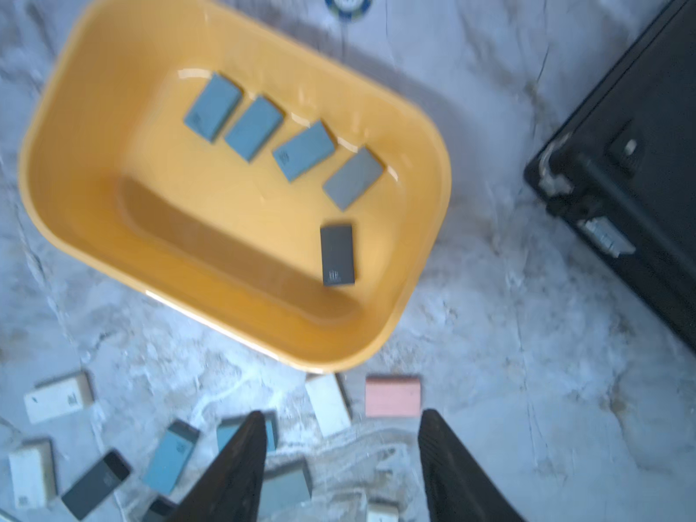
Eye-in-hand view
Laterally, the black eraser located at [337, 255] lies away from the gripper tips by 7 mm to the left.
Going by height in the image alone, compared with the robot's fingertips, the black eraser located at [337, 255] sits higher.
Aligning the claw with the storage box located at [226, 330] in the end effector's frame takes 71 mm to the left and 25 mm down.
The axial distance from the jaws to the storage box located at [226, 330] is 75 mm.
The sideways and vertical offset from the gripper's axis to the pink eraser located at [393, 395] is 38 mm to the right and 107 mm down.
